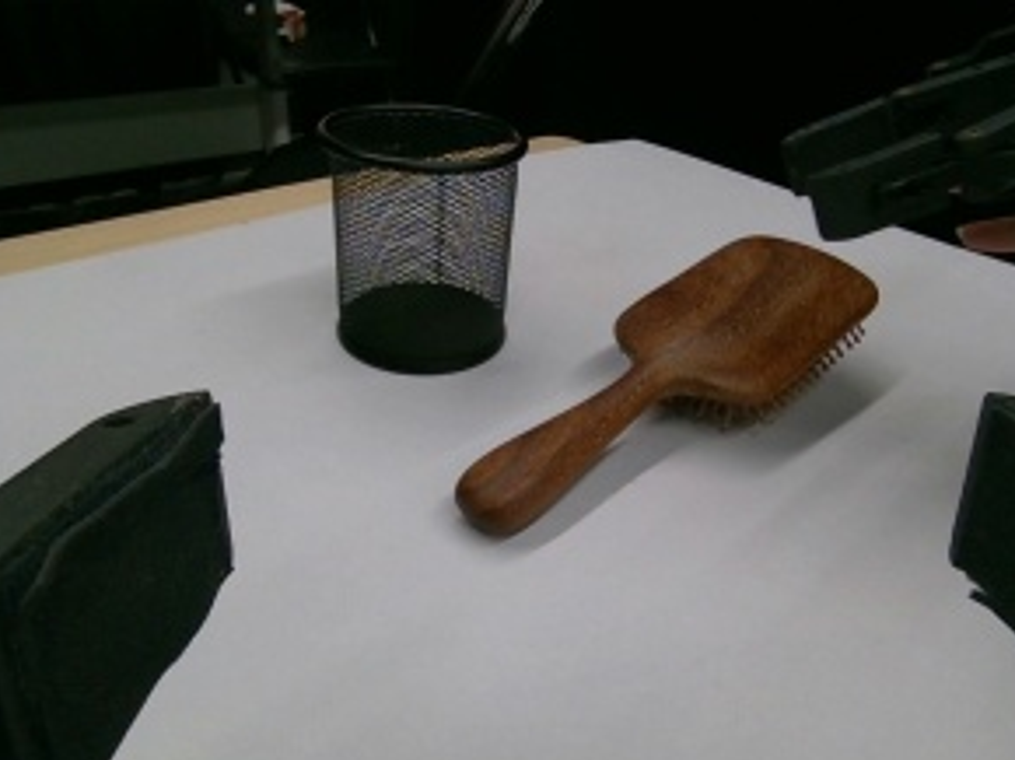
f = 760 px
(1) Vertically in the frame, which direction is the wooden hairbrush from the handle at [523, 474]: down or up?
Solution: Up
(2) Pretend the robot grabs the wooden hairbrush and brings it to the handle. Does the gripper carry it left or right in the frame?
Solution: Left
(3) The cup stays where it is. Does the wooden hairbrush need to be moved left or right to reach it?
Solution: Left
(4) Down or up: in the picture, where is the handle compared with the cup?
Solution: Down
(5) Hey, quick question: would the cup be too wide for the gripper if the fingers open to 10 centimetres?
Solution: No
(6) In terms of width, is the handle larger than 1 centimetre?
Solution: Yes
